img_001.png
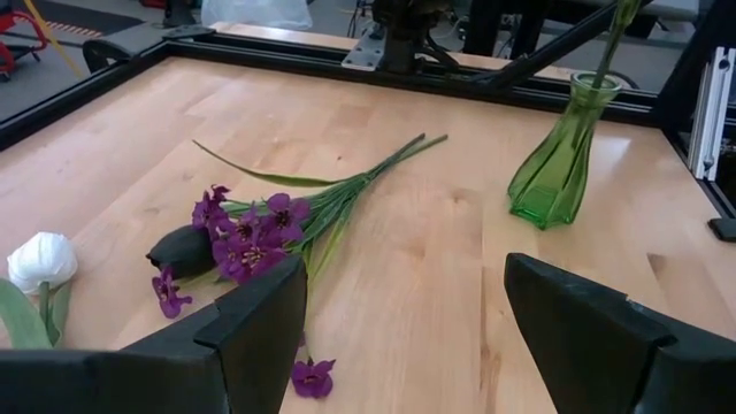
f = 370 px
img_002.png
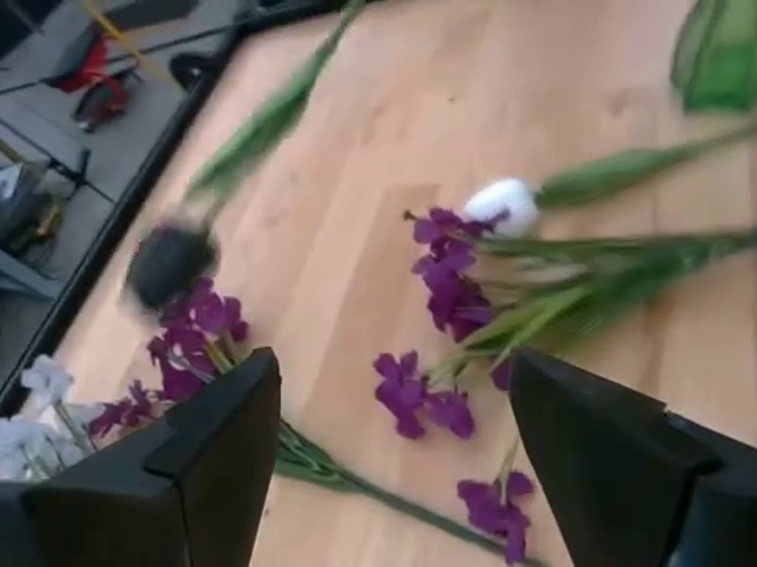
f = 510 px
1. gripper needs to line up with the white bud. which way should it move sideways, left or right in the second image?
right
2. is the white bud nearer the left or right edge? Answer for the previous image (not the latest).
left
